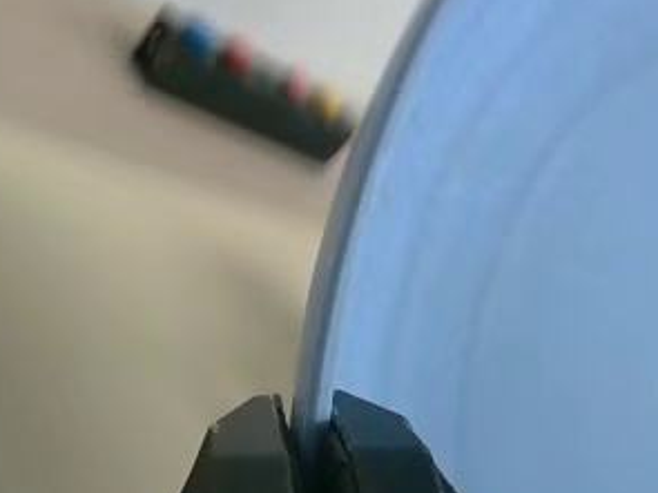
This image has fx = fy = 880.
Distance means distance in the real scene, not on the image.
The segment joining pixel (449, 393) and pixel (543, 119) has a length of 41 mm.
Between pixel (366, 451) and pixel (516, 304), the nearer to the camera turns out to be pixel (366, 451).
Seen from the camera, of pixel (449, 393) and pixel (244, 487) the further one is pixel (449, 393).
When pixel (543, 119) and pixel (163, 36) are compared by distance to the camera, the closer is pixel (543, 119).
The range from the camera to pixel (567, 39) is 132 mm.
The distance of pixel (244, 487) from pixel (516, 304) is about 68 mm.
